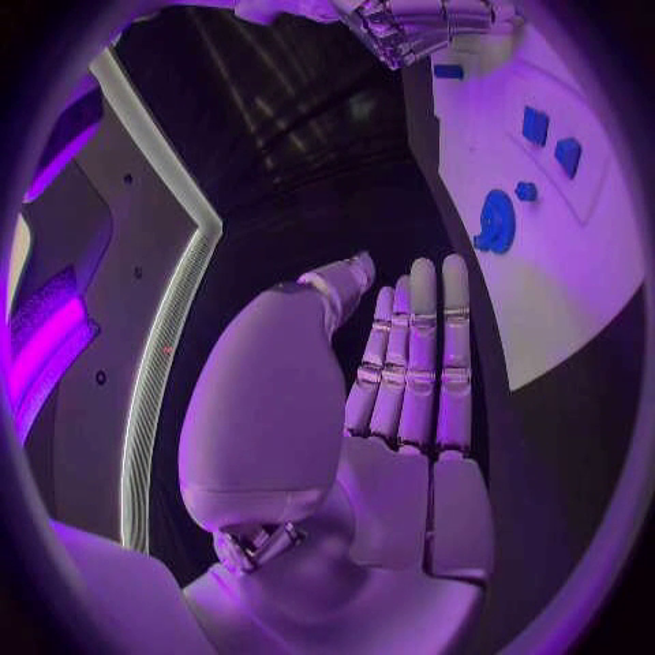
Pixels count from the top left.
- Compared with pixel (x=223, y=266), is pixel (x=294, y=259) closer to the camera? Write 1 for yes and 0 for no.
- 1
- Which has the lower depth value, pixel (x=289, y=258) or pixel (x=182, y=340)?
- Pixel (x=289, y=258), by the look of it.
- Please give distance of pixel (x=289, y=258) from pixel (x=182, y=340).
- 91 cm or so.
